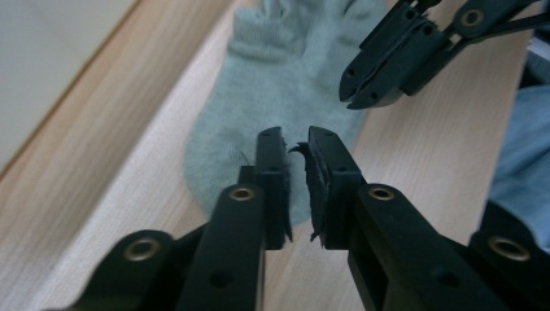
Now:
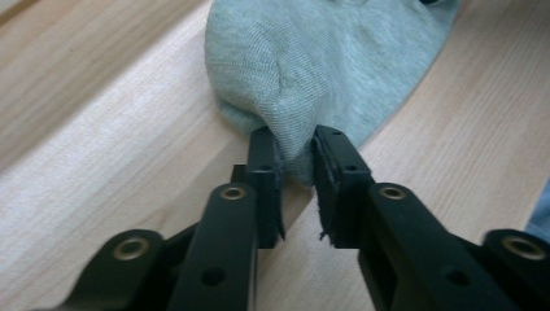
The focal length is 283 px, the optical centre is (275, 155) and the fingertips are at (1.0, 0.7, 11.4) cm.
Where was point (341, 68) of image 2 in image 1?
[304, 112]
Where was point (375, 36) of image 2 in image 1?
[321, 81]
